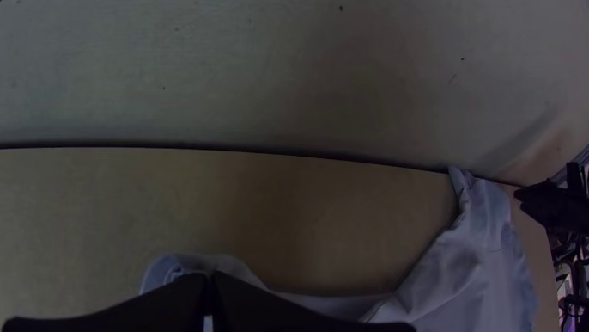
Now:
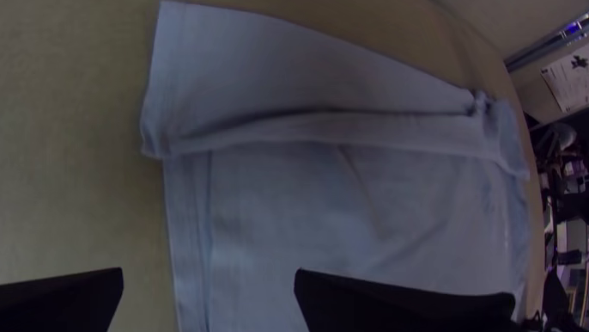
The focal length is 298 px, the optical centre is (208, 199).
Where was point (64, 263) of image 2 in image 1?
out of view
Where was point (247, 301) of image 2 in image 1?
out of view
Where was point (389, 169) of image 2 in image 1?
out of view
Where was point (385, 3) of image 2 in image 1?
[423, 231]
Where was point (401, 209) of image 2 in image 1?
out of view
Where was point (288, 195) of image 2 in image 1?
out of view
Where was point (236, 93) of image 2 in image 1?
out of view
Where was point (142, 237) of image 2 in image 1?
out of view
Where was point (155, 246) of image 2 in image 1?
out of view
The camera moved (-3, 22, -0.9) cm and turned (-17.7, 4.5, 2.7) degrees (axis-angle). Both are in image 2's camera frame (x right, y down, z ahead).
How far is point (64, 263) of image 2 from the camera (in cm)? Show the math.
Match in image 1: out of view, so can't triangulate
Estimated depth ≈ 16.1 cm
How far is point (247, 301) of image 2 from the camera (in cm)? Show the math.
Match in image 1: out of view, so can't triangulate
Estimated depth ≈ 18.2 cm
